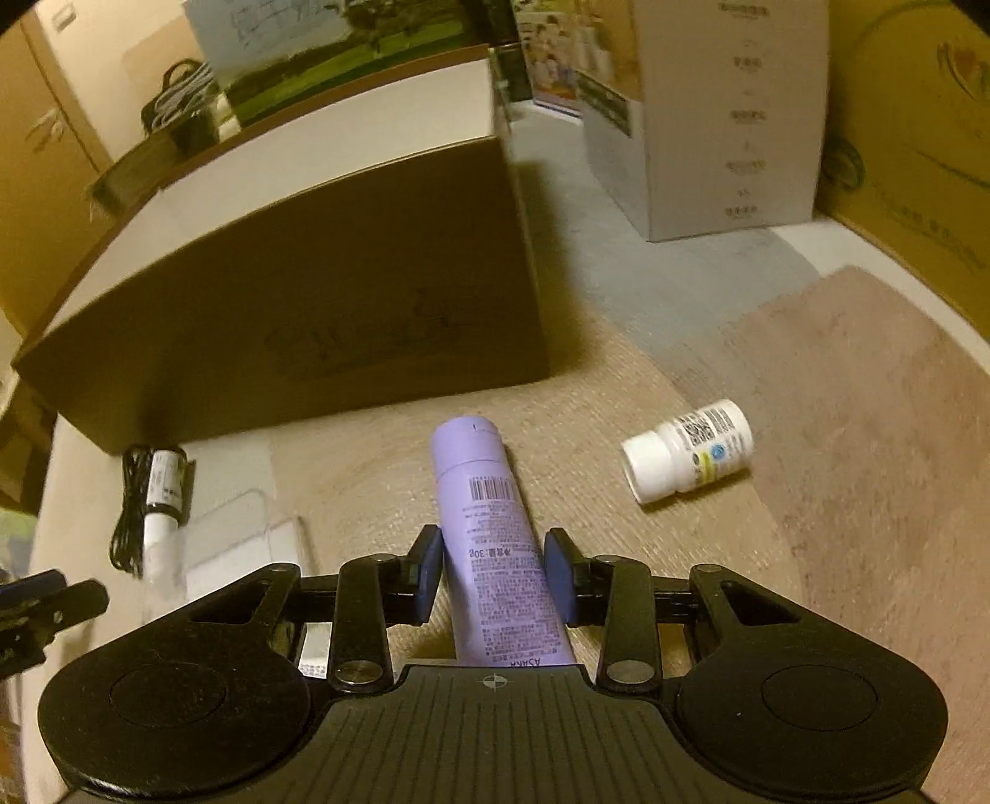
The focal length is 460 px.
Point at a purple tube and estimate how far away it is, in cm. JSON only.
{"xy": [507, 623], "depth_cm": 10.9}
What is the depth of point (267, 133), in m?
0.302
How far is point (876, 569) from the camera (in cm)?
12.7
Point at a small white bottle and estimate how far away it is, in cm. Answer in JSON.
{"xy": [692, 450], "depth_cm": 15.1}
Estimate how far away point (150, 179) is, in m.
0.369
